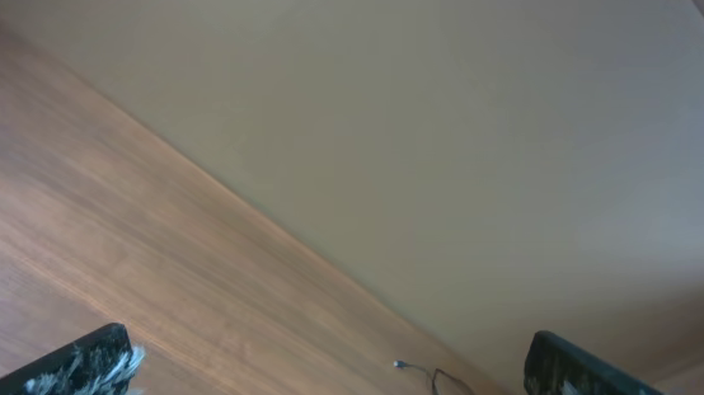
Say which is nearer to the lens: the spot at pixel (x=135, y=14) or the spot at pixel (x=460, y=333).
That would be the spot at pixel (x=135, y=14).
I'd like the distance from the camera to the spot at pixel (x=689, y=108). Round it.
Around 0.71 meters.
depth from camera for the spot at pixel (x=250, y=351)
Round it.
0.57 meters from the camera.
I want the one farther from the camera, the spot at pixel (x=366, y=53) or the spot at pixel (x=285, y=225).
The spot at pixel (x=285, y=225) is more distant.
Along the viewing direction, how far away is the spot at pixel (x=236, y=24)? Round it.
The camera is 0.67 meters from the spot at pixel (x=236, y=24).
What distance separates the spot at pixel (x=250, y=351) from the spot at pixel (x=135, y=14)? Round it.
Just about 0.57 meters.
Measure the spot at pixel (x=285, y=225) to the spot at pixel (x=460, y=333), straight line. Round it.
I'd say 0.48 meters.
